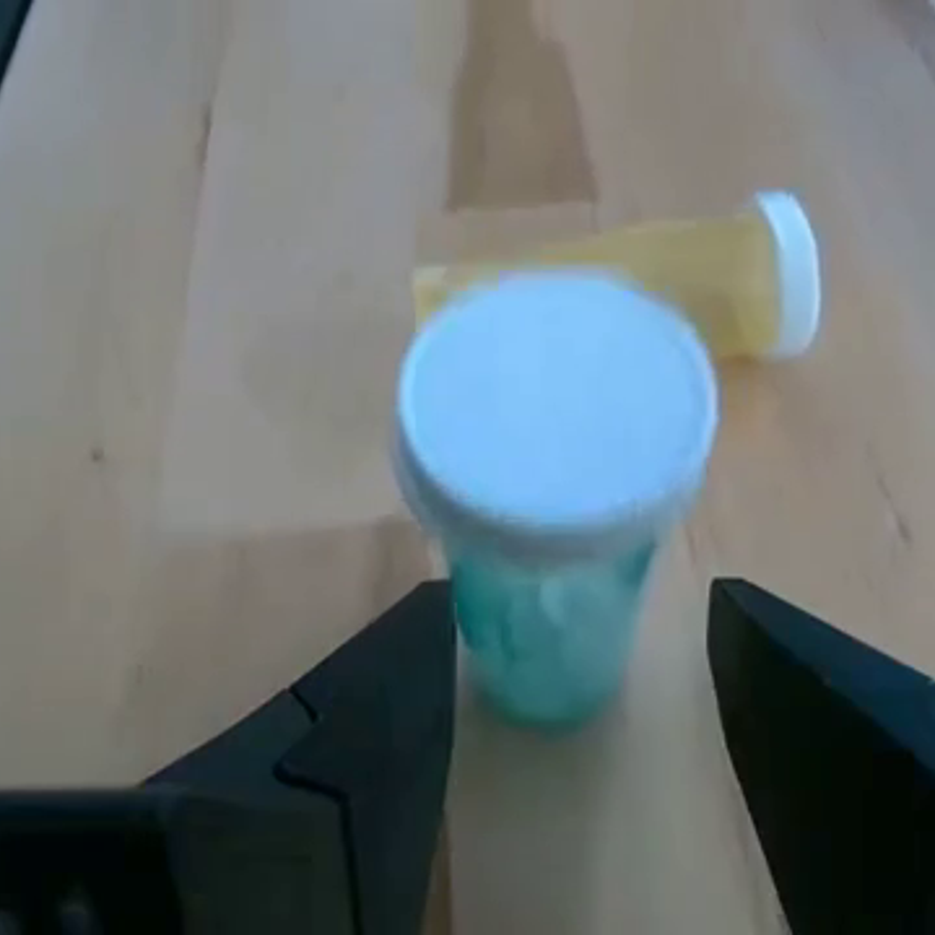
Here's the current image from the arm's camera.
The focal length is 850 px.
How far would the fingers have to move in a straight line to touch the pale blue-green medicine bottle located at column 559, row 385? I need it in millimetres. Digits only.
49

